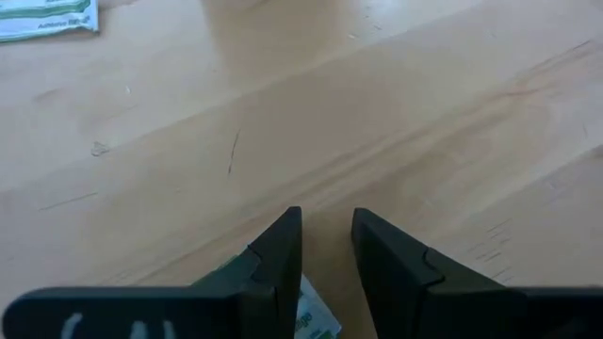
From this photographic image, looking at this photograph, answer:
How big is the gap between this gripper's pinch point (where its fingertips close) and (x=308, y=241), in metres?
0.012

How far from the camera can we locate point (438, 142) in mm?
132

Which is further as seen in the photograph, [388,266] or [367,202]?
[367,202]

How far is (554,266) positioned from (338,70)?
119mm

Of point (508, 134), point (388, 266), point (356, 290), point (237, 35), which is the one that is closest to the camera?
point (388, 266)

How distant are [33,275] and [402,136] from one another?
0.152m

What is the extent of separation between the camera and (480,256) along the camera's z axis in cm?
11.2

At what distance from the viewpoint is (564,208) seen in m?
0.119

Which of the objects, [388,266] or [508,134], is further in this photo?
[508,134]

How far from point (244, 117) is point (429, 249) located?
0.312 ft

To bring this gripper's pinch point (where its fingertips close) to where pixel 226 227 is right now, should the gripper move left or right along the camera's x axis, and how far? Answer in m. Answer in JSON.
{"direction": "left", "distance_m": 0.039}

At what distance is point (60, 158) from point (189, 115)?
0.184 ft

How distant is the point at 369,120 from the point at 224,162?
0.066m

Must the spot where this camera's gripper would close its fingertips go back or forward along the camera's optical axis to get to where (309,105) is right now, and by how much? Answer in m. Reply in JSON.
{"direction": "forward", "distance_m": 0.030}

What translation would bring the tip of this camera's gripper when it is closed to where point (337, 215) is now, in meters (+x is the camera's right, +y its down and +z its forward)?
(0.003, -0.002, 0.009)

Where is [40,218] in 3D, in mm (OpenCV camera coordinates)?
(-102, 18, 117)

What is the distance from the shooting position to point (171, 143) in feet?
0.431

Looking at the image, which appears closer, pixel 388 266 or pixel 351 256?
pixel 388 266

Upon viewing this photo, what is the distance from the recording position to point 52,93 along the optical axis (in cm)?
14.2

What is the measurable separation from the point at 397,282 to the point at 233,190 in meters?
0.074

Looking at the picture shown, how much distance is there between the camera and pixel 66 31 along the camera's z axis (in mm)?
159

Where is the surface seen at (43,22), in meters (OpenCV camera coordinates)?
(-0.137, -0.079, 0.160)

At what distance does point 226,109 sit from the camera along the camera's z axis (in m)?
0.139

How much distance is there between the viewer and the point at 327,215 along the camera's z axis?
0.118 meters

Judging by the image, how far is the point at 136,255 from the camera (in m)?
0.112

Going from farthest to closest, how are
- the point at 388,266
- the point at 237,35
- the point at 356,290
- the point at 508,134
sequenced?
the point at 237,35, the point at 508,134, the point at 356,290, the point at 388,266

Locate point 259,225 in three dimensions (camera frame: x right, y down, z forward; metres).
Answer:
(-0.017, 0.020, 0.117)
